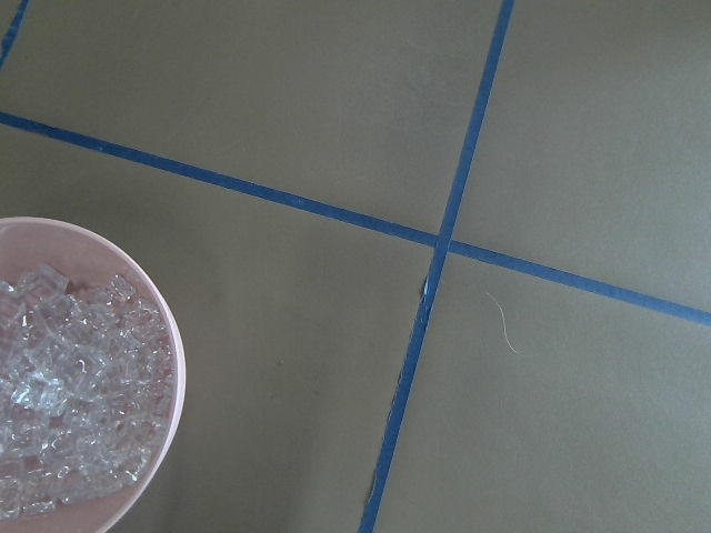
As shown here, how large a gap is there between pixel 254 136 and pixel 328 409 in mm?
226

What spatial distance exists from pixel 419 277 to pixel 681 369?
8.40 inches

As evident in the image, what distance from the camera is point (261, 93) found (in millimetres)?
430

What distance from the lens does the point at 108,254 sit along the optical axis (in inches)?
12.65

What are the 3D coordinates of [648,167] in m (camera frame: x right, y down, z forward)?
(0.241, -0.081, 0.424)

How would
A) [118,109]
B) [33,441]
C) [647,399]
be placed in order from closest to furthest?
[33,441]
[647,399]
[118,109]

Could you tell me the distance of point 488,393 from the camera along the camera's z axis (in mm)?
389

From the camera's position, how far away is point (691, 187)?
42.2cm

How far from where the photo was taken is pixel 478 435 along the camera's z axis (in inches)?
15.08

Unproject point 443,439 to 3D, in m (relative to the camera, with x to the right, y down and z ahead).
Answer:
(0.065, 0.130, 0.382)

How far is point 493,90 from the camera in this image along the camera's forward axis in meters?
0.434

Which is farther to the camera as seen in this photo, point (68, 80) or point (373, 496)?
point (68, 80)

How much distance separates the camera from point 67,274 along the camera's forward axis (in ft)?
1.172

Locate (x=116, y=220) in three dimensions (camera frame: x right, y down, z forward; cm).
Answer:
(-19.1, -3.5, 40.8)

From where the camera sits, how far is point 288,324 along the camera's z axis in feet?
1.296

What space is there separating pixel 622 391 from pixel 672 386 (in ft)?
0.129

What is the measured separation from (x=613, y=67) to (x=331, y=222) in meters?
0.278

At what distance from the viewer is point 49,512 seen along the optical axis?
13.17 inches

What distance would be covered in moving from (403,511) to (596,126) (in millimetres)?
344

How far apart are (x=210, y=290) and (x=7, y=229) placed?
13.8 centimetres

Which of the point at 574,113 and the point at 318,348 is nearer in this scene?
the point at 318,348

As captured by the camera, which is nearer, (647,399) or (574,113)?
(647,399)

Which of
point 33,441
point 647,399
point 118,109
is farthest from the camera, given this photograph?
point 118,109
